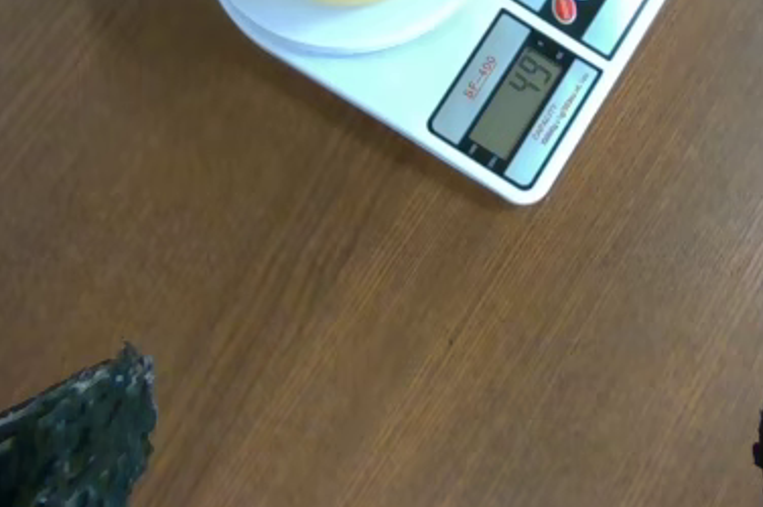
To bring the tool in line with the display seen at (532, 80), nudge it right.
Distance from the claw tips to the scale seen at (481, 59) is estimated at 225 mm.
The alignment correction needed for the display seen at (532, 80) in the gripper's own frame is 30 mm to the right and 24 mm down.
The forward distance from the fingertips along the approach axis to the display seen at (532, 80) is 221 mm.
